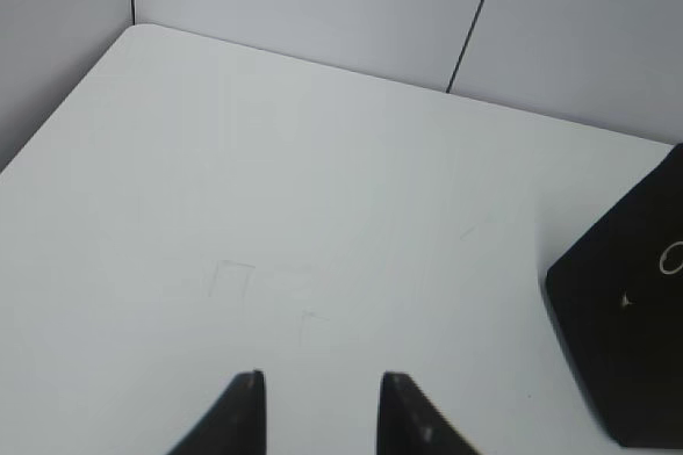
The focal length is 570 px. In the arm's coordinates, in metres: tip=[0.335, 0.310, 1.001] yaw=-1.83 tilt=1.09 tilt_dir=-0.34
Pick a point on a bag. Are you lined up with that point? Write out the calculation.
Bag: at (625, 315)
Spot straight below the gripper: below the image
Error right in the image ≈ 0.227 m
Error up in the image ≈ 0.170 m
Image right, in the arm's axes = (cos(yaw), sin(yaw)) = (cos(-1.83), sin(-1.83)) = (-0.256, -0.967)
Image up, in the arm's axes = (-sin(yaw), cos(yaw)) = (0.967, -0.256)
Move = error right × image right + error up × image up = 0.227 × (-0.256, -0.967) + 0.170 × (0.967, -0.256) = (0.106, -0.263) m
Target = tip + move = (0.335, 0.310) + (0.106, -0.263) = (0.441, 0.047) m
Distance to move = √(0.106² + (-0.263)²) = 0.284 m
Lined up (within 0.02 m)? 0.284 ≥ 0.02, so no
